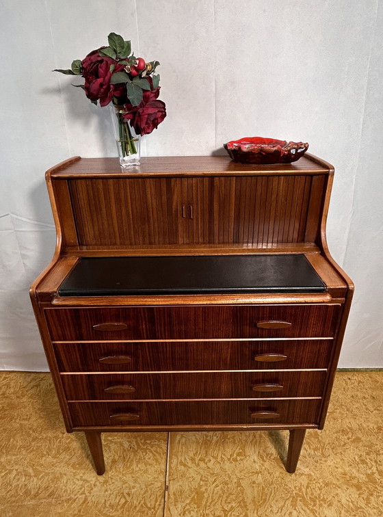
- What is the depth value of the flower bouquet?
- 1.22 m.
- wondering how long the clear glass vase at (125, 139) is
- 0.20 m.
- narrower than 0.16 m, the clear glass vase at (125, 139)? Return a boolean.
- True
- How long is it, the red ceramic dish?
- 0.24 m.
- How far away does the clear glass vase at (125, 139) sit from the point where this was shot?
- 1.31 m.
